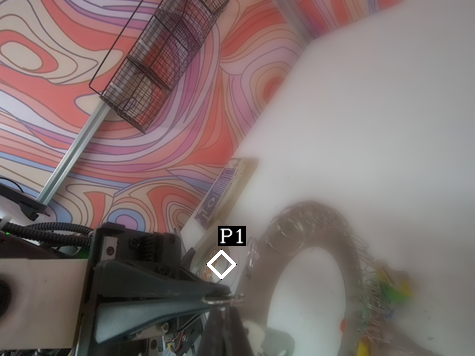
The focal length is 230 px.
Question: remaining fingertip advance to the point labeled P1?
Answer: 28.6 centimetres.

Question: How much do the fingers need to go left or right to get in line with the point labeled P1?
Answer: 0.4 centimetres to the left.

